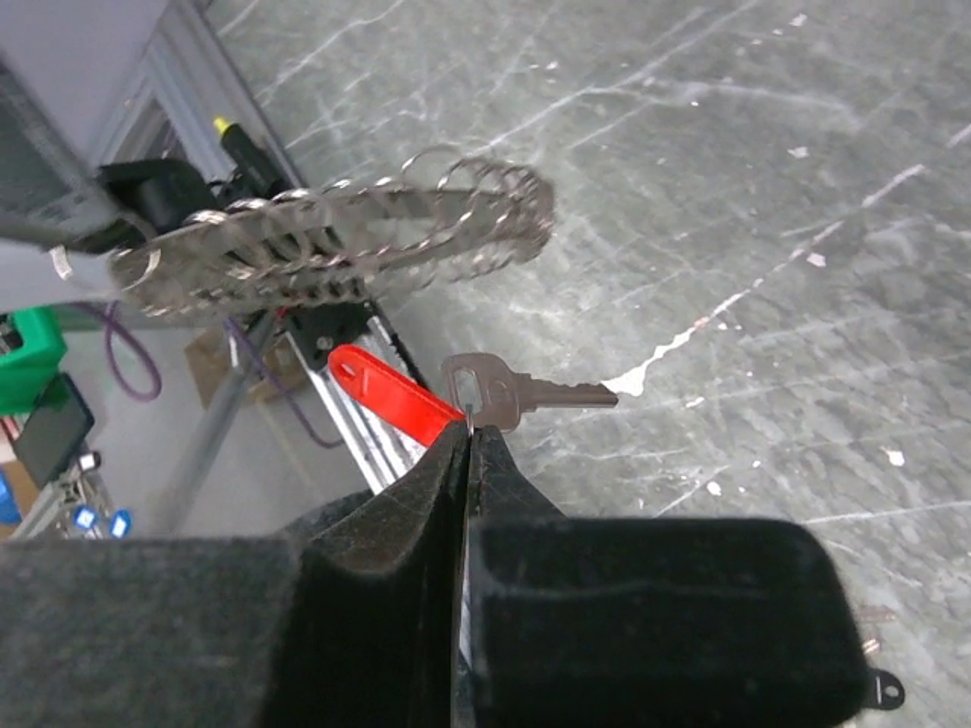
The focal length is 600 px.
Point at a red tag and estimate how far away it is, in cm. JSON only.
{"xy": [375, 385], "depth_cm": 15.8}
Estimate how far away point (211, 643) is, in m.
0.032
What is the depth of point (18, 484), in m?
0.782
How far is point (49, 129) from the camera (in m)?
0.147
